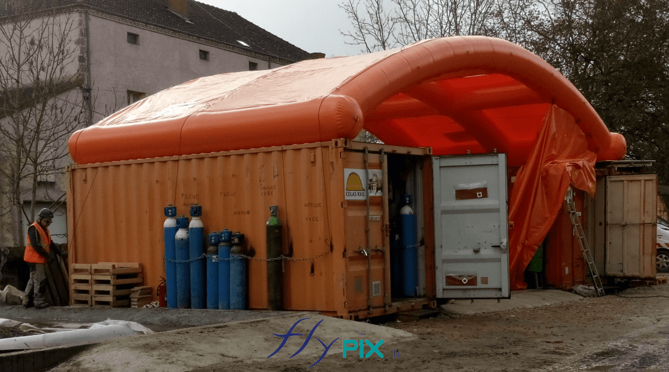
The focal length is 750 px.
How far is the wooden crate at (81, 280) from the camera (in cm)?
1244.1
